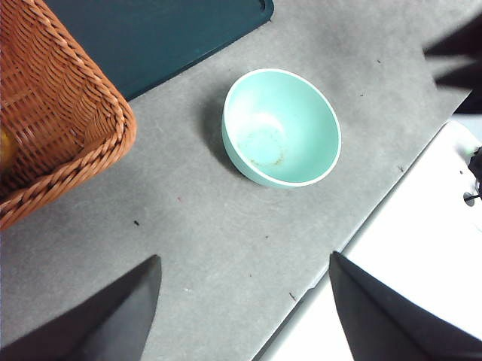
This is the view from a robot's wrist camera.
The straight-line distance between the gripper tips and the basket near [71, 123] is 237 mm.
